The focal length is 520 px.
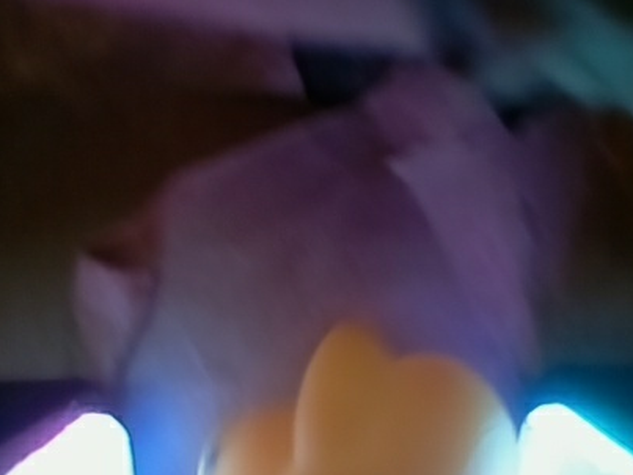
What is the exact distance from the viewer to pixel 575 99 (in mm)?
89

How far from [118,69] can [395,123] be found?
0.046 metres

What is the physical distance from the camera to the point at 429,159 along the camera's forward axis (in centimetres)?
8.4

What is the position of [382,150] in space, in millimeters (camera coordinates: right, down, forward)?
(11, -14, 83)

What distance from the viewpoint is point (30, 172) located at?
0.079 m

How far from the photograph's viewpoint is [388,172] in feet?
0.274

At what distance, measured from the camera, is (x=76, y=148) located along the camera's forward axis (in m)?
0.081

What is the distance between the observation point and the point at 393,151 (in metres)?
0.083

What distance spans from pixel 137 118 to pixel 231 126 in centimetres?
1.5

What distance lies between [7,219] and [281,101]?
48 millimetres

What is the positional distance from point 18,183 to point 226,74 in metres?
0.038

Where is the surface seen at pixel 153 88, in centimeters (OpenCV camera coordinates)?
(-2.7, -2.4, 8.3)

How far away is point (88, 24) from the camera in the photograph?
80mm

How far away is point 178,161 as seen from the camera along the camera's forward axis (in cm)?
8.4

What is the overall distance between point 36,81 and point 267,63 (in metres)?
0.037

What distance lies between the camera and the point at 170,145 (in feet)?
0.276

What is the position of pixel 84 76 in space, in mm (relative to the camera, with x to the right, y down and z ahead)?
(-37, -26, 80)

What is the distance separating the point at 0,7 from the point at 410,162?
0.069m
